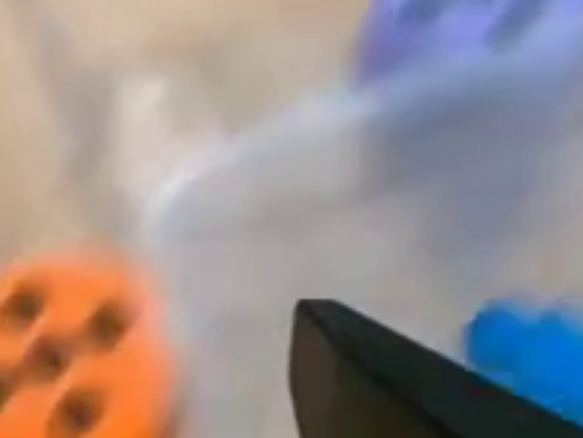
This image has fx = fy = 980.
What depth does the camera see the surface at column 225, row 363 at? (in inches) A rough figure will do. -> 16 inches
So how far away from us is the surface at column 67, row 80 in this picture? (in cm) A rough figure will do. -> 50 centimeters
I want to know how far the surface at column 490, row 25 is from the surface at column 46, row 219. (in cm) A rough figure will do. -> 21 centimeters
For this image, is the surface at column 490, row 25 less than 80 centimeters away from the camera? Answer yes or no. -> Yes
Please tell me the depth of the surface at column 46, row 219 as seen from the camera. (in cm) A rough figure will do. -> 46 centimeters
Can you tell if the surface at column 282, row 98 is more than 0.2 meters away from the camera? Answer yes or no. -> Yes
